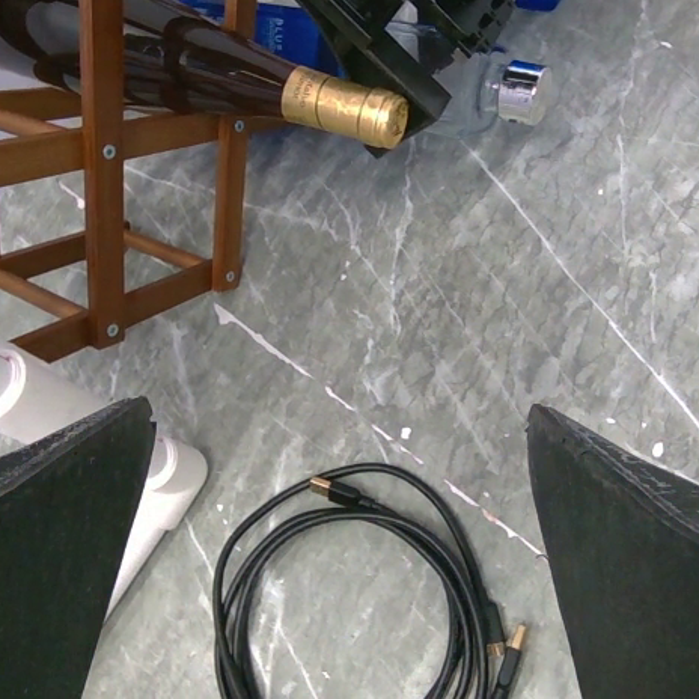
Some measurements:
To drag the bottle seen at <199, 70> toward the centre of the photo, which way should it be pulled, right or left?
right
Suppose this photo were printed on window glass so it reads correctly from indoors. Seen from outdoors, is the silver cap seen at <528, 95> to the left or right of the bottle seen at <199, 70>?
left
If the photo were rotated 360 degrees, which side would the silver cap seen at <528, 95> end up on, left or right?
right
